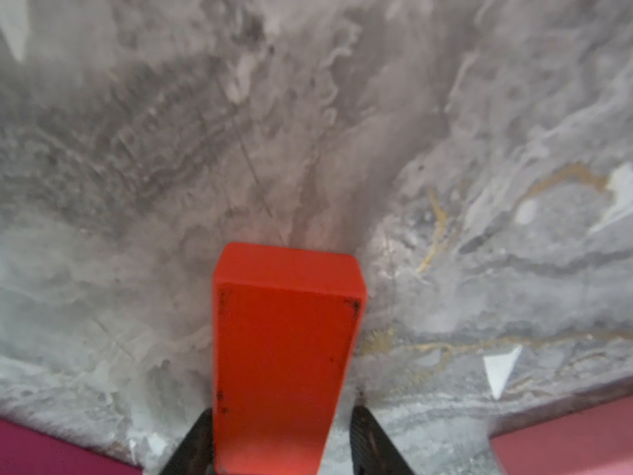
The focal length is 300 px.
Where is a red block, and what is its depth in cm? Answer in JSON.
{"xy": [318, 302], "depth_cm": 5.7}
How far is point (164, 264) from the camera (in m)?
0.069
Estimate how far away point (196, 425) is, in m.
0.085
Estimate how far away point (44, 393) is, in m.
0.090
